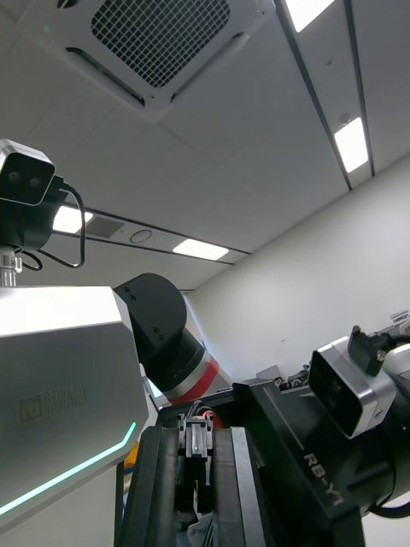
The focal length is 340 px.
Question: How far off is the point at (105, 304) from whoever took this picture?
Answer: 32.1 centimetres

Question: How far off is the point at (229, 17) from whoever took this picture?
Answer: 169.6 centimetres

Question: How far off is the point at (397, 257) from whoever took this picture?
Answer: 432.0 centimetres

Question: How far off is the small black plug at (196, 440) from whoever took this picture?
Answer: 9.6 centimetres

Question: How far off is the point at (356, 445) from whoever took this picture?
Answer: 21.4 centimetres

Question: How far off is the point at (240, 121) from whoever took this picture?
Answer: 258.3 centimetres

